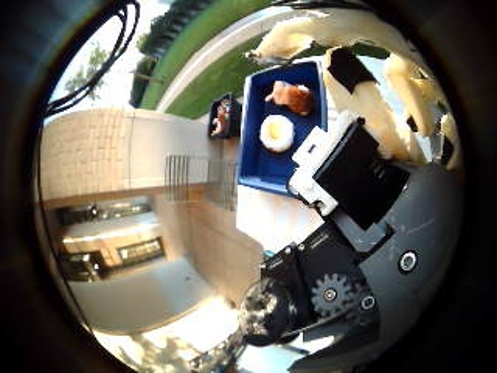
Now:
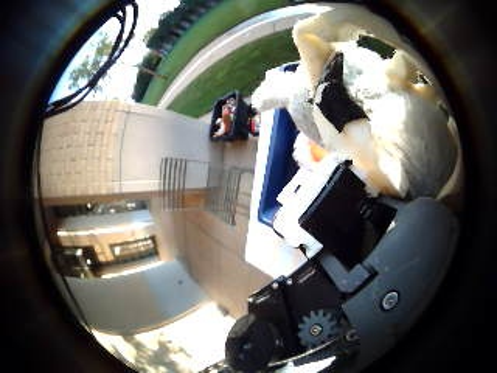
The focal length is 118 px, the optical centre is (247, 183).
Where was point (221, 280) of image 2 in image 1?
[226, 272]
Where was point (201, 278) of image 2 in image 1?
[207, 273]
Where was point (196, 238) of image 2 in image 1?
[201, 233]
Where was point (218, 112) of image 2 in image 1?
[214, 113]
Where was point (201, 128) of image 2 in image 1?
[199, 128]
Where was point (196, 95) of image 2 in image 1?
[193, 98]
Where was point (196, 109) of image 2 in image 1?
[194, 111]
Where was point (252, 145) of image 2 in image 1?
hidden
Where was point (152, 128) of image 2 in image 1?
[156, 130]
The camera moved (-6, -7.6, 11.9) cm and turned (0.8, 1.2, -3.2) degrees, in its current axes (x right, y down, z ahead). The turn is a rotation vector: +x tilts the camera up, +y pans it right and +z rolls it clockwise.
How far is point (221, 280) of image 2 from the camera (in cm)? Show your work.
Same point in image 1: (226, 272)
Lens distortion: too large to triangulate
Depth ≈ 175.4 cm
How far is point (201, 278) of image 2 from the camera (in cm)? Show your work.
Same point in image 1: (207, 273)
Lens distortion: too large to triangulate
Depth ≈ 224.2 cm
